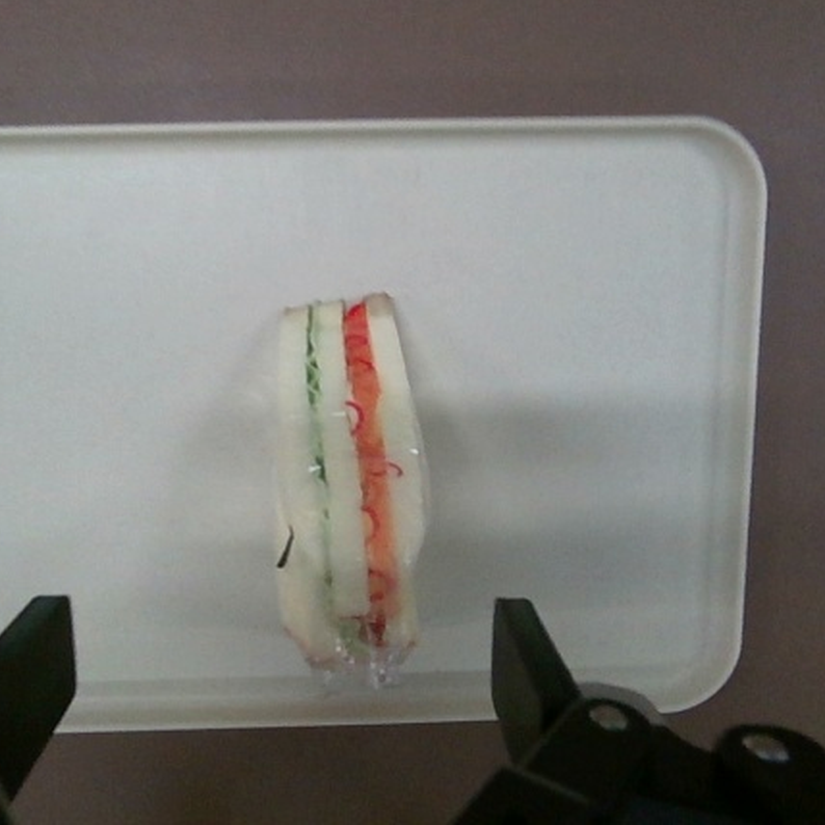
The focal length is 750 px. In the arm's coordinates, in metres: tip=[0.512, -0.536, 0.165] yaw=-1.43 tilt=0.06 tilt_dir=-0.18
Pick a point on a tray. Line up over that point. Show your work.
Tray: pixel (70, 286)
Spot straight below the gripper: (304, 482)
Offset right in the picture ≈ -0.100 m
Offset up in the picture ≈ 0.073 m
Picture right, in the arm's axes = (cos(yaw), sin(yaw)) = (cos(-1.43), sin(-1.43)) = (0.140, -0.990)
Picture up, in the arm's axes = (-sin(yaw), cos(yaw)) = (0.990, 0.140)
Move = offset right × picture right + offset up × picture up = -0.100 × (0.140, -0.990) + 0.073 × (0.990, 0.140) = (0.058, 0.109) m
Goal = tip + move = (0.512, -0.536) + (0.058, 0.109) = (0.570, -0.427) m
Distance to move = √(0.058² + 0.109²) = 0.123 m
Lined up to begin with (within 0.02 m)? 0.123 ≥ 0.02, so no
